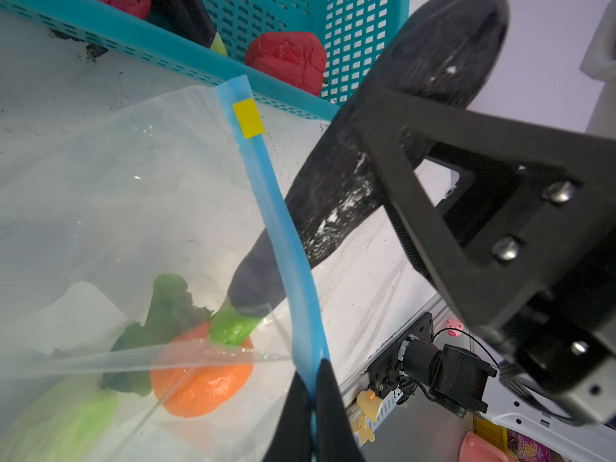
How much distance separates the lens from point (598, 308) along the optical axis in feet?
0.223

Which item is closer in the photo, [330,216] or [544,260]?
[544,260]

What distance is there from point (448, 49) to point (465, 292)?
0.075 meters

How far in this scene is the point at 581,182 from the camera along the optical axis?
0.234 feet

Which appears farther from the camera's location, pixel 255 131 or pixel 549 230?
pixel 255 131

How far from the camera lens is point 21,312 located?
0.191 metres

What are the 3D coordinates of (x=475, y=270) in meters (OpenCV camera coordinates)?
(0.053, 0.012, 0.080)

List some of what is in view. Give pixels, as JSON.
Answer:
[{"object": "clear crinkly plastic bag", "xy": [91, 179]}]

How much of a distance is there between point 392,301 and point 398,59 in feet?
1.426

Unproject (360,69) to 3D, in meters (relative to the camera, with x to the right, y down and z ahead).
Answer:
(0.058, -0.167, 0.284)

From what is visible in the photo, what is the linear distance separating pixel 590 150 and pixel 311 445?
10.7 cm

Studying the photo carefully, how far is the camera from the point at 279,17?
0.939 ft

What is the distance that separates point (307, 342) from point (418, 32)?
105 millimetres

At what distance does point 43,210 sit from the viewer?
0.192 metres

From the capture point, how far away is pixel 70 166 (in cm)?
19.9

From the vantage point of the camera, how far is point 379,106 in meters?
0.089

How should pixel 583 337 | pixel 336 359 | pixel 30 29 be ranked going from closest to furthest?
pixel 583 337 < pixel 30 29 < pixel 336 359

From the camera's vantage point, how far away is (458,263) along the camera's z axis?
0.269ft
